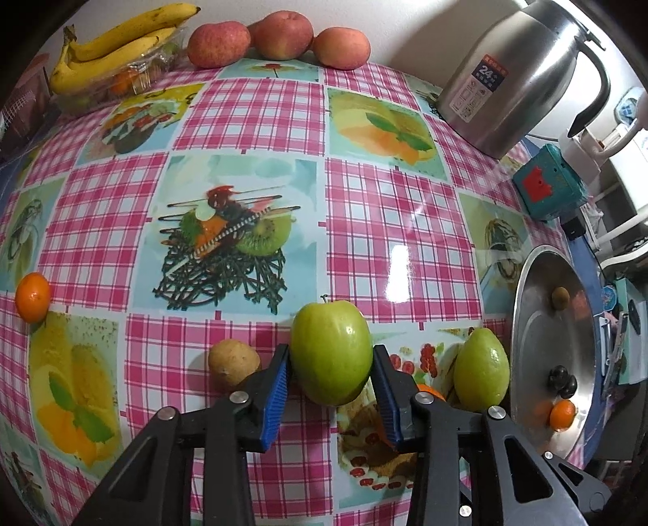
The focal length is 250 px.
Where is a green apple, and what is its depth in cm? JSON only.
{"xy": [331, 351], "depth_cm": 9.7}
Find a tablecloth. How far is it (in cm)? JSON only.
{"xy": [251, 117], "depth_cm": 16.9}
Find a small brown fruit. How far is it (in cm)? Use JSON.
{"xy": [234, 361], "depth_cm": 10.3}
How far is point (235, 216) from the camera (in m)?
0.144
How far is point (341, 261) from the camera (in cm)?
15.2
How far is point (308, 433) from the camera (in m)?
0.119
